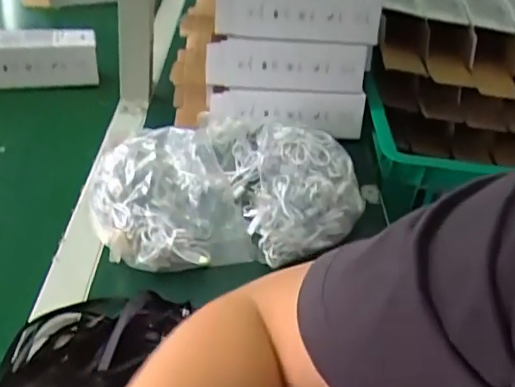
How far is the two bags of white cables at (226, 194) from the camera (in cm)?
58.0
